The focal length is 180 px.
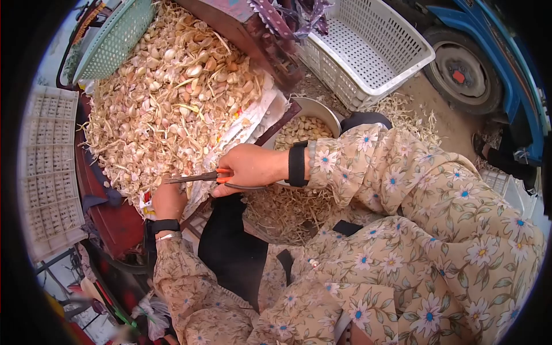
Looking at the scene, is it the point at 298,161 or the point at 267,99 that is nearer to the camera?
the point at 298,161

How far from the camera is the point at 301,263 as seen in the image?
0.314 metres

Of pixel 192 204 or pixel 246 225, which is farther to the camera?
pixel 246 225

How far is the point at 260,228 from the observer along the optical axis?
0.790 m

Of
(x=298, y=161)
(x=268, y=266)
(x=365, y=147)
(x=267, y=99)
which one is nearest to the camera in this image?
(x=365, y=147)

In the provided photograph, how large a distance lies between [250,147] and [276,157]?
48mm

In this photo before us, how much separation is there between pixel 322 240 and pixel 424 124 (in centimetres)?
75.0

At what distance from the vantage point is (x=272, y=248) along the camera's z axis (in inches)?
15.72

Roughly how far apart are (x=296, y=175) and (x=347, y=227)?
152 mm

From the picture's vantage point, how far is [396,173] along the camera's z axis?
189mm

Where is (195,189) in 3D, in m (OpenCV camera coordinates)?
(-0.214, 0.032, 0.376)

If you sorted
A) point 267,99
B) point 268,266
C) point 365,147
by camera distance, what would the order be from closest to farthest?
point 365,147 → point 267,99 → point 268,266

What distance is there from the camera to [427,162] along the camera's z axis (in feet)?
0.490

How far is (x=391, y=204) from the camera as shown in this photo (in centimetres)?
19.3

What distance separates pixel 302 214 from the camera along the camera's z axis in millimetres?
726

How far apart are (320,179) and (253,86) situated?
23.2 cm

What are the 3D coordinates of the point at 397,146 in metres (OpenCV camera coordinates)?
(0.137, -0.037, 0.186)

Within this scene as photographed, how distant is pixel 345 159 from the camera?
213 millimetres

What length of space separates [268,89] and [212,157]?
0.180 metres

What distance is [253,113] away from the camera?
32.3 cm

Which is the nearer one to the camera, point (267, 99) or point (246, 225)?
point (267, 99)

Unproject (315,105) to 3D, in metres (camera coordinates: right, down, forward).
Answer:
(0.087, -0.209, 0.491)

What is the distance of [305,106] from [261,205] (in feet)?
1.387
